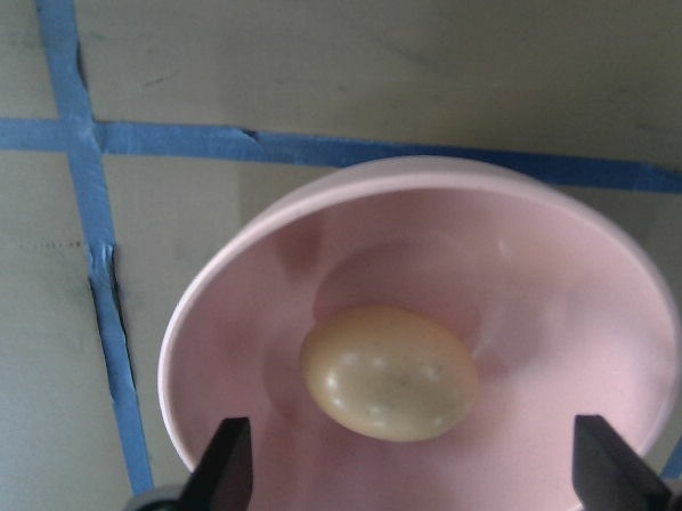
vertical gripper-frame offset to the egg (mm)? up: 16
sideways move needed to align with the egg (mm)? left: 6
